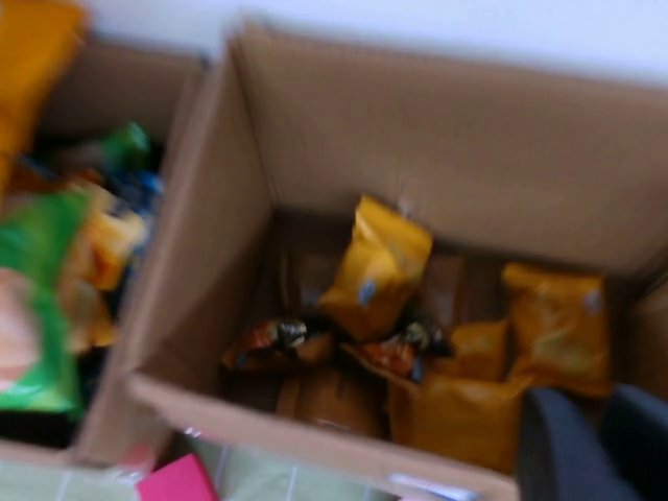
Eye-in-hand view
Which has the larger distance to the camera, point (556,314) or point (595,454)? Point (556,314).
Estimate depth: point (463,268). 17.4 in.
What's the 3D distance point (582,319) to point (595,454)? 13.7 in.
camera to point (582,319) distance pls 16.2 in.
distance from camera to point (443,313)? 16.8 in.
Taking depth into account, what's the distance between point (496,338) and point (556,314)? 1.7 in.
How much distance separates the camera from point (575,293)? 16.5 in.
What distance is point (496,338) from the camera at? 16.5 in.
